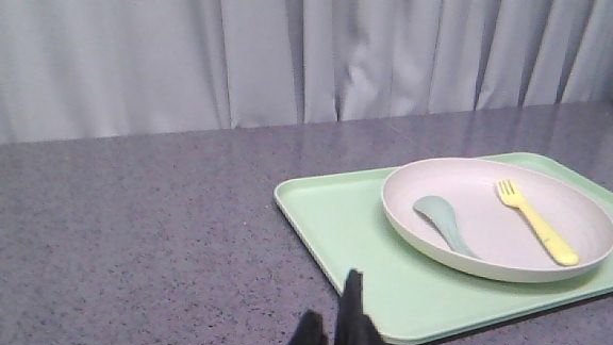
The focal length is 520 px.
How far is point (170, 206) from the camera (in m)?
0.53
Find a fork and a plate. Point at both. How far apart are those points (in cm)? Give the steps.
Fork: pixel (512, 197), depth ≈ 58.1 cm
Plate: pixel (495, 229), depth ≈ 52.9 cm
Difference in the image plane ≈ 4.9 cm
Depth difference = 58.1 - 52.9 = 5.2 cm
Straight-line distance = √(difference in the image plane² + depth difference²) = √(4.9² + 5.2²) = 7.1 cm
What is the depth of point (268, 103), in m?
0.74
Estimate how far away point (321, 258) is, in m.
0.47
